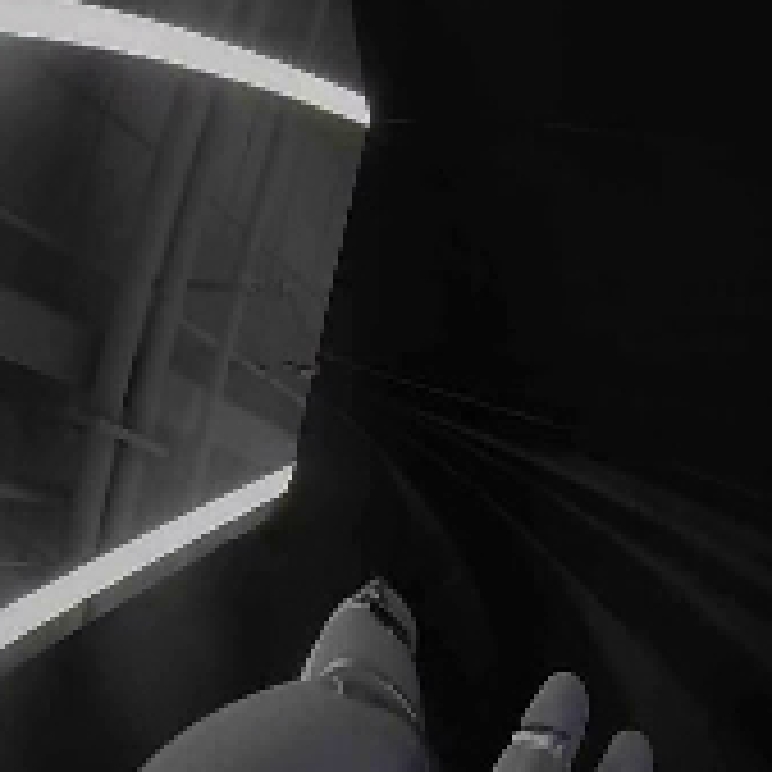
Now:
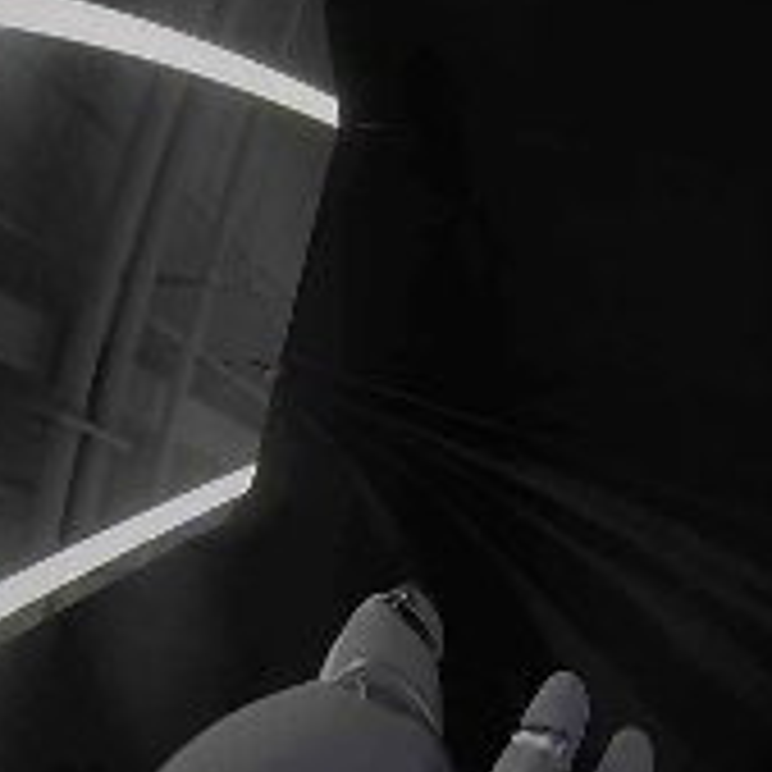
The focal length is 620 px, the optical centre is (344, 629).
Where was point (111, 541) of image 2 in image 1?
[149, 545]
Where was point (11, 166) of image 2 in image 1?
[42, 176]
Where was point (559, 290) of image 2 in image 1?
[598, 279]
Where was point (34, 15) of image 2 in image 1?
[58, 24]
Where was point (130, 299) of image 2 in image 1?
[164, 304]
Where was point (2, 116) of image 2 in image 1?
[31, 127]
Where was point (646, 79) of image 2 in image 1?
[679, 62]
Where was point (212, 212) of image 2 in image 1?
[243, 215]
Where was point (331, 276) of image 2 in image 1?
[366, 273]
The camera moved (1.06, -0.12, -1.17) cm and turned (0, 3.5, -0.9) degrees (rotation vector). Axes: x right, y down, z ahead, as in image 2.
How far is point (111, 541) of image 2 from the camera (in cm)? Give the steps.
Same point in image 1: (149, 545)
Lens distortion: too large to triangulate
Estimated depth ≈ 187.1 cm
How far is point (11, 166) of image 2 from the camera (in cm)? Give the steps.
Same point in image 1: (42, 176)
Lens distortion: too large to triangulate
Estimated depth ≈ 194.9 cm
